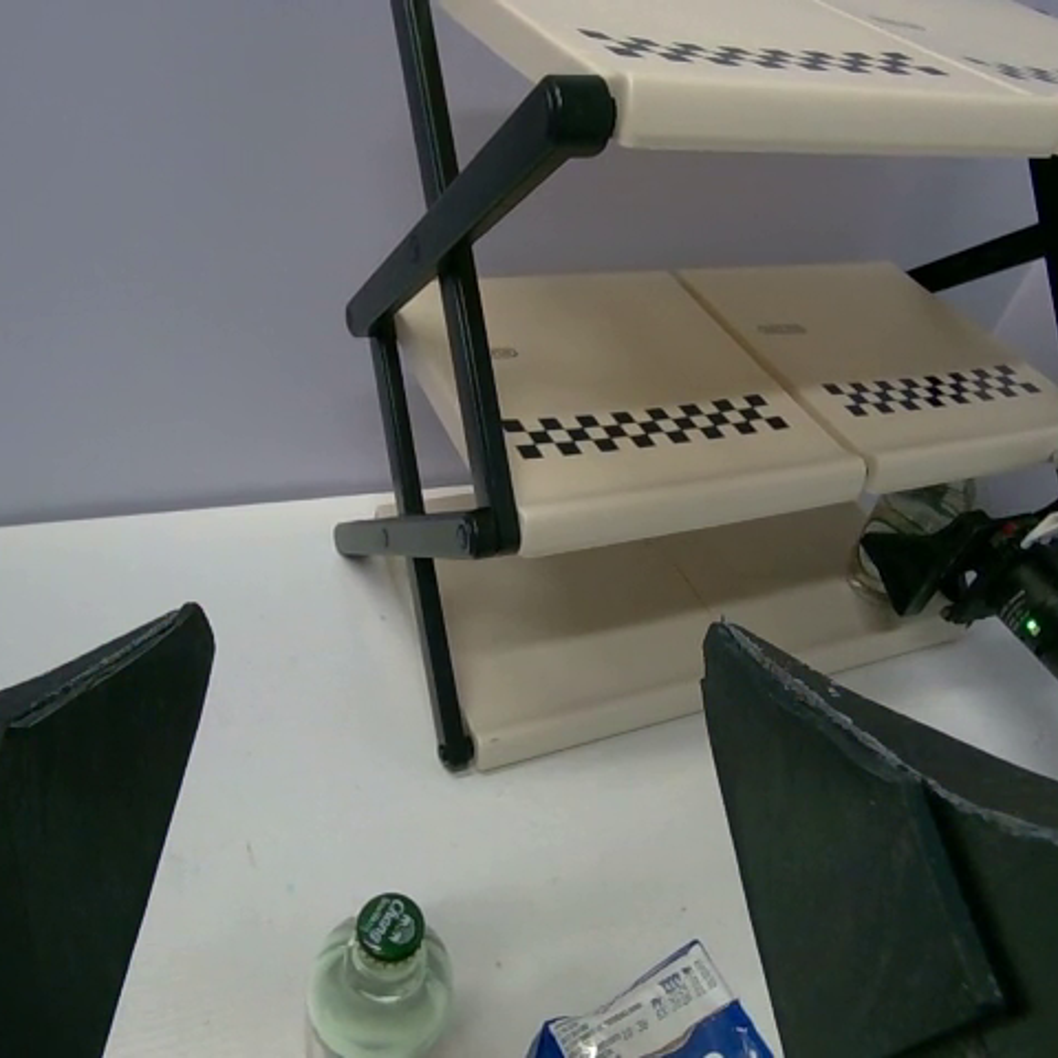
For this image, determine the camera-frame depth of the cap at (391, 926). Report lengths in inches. Approximately 13.2in.
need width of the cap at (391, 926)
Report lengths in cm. Approximately 2.7cm.
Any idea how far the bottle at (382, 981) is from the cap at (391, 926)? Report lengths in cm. Approximately 2.1cm.
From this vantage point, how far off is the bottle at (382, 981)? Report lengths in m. Approximately 0.333m.
